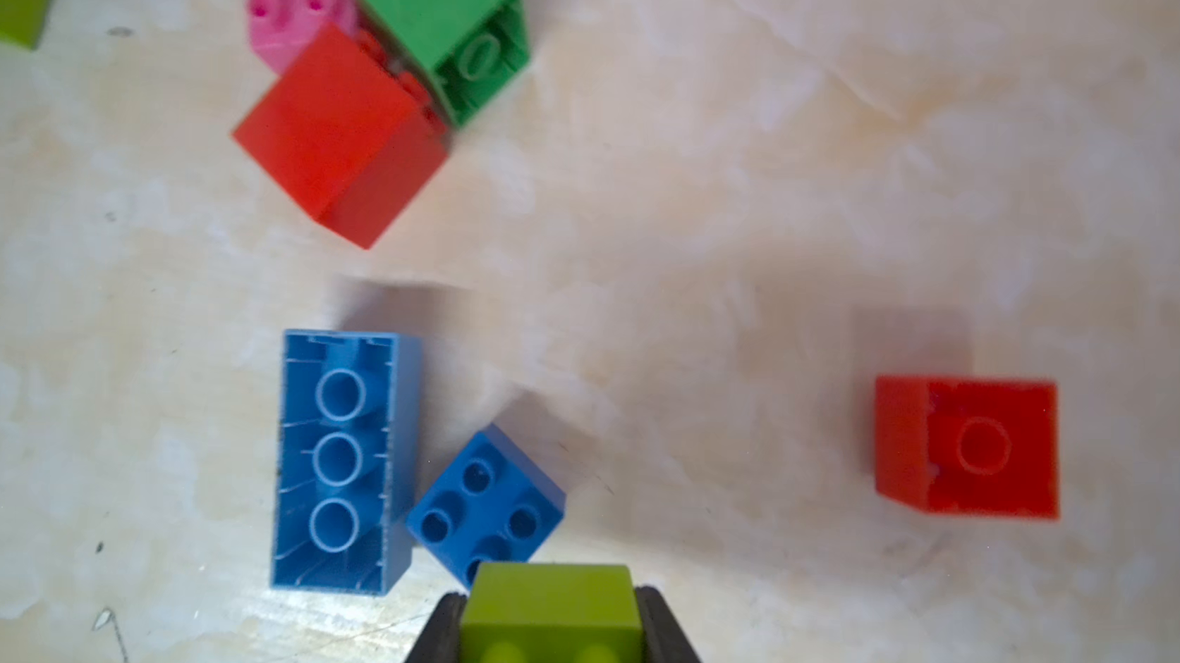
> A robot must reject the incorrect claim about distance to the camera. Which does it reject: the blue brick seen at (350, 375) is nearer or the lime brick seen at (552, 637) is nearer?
the blue brick is nearer
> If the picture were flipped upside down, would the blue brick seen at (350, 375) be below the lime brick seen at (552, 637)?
yes
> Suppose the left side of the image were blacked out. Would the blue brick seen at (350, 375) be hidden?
yes
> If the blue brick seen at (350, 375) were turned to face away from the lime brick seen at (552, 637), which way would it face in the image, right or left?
left
